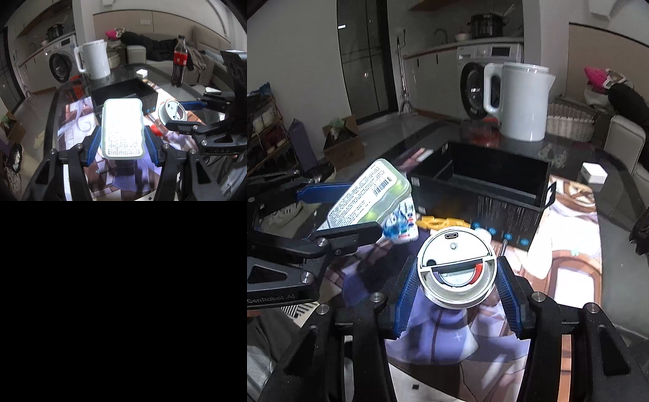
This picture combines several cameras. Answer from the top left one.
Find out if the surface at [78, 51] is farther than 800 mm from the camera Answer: no
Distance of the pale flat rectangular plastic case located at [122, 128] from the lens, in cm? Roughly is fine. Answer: 11 cm, roughly.
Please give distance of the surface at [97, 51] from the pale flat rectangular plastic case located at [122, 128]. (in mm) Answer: Somewhere around 481 mm.
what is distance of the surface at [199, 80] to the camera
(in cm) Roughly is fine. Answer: Roughly 106 cm.
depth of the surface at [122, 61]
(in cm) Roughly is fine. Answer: Maybe 130 cm.
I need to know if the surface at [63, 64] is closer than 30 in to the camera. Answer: no
